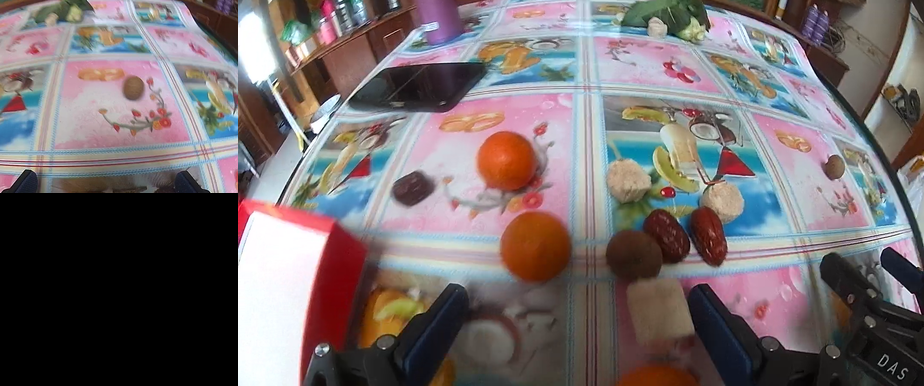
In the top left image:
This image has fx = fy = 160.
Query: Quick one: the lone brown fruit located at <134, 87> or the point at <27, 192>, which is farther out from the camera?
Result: the lone brown fruit located at <134, 87>
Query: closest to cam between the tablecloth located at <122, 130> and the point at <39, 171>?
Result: the point at <39, 171>
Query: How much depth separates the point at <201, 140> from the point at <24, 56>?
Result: 3.4 inches
